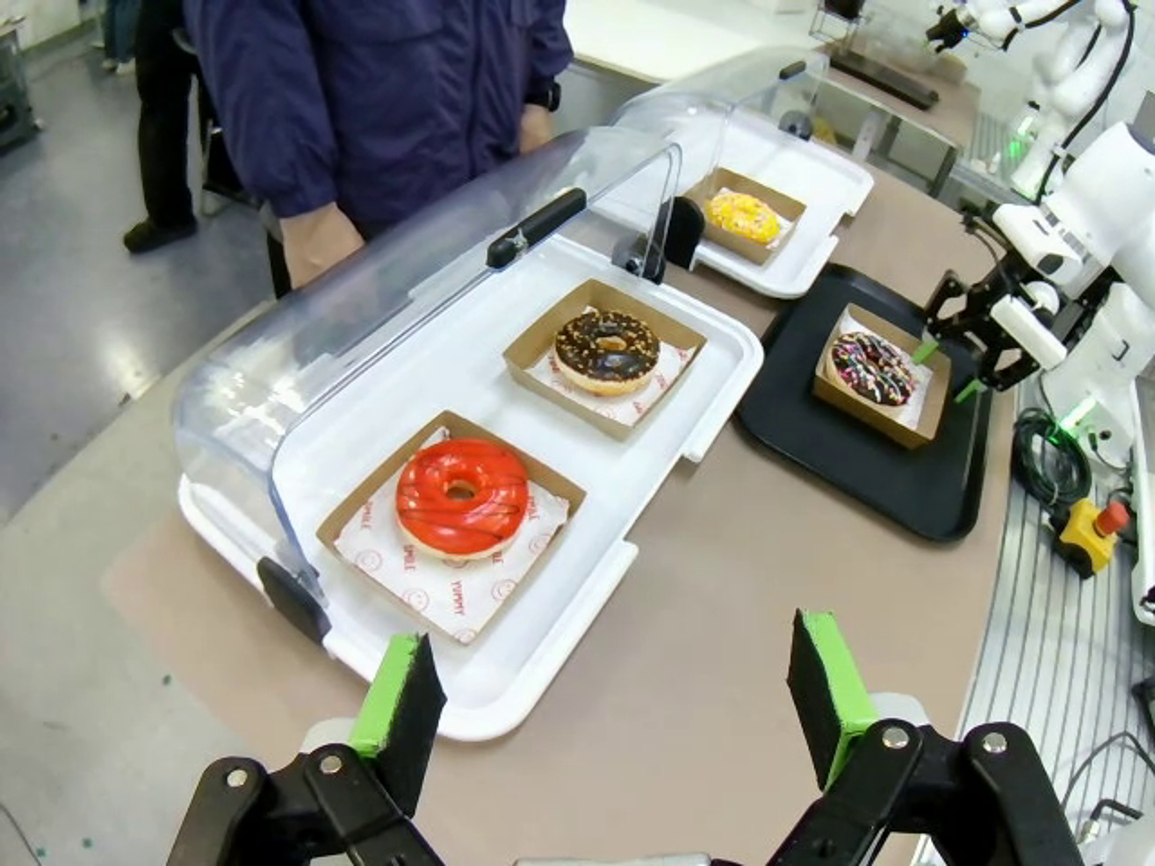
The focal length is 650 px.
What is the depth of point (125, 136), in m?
2.246
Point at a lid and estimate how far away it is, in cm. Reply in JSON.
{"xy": [242, 405], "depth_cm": 31.2}
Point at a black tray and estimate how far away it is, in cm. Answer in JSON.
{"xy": [928, 488], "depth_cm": 56.3}
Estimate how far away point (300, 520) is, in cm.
45.1
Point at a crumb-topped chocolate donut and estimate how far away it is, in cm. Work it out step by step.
Pixel: (607, 350)
Edge pixels: (556, 352), (657, 352)
Apparent span = 657 − 556 = 101 px
Actual span ≈ 8.9 cm
Distance from the camera = focal length × actual span ÷ apparent span = 650 × 8.9 ÷ 101 = 57.3 cm
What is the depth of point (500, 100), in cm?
62.9
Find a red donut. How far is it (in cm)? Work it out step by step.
Pixel: (462, 488)
Edge pixels: (396, 498), (527, 498)
Apparent span = 527 − 396 = 131 px
Actual span ≈ 9.3 cm
Distance from the camera = focal length × actual span ÷ apparent span = 650 × 9.3 ÷ 131 = 46.1 cm
